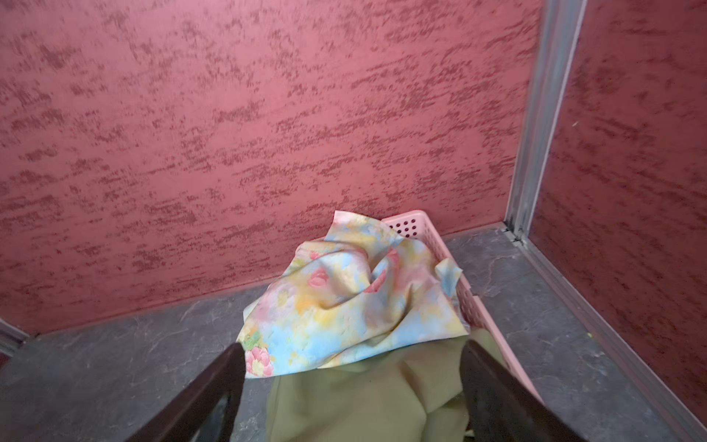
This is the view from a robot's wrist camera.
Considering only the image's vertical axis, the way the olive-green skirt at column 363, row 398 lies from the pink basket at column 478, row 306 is down.
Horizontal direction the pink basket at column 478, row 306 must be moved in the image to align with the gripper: left.
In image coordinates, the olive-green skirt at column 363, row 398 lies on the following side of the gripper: right.
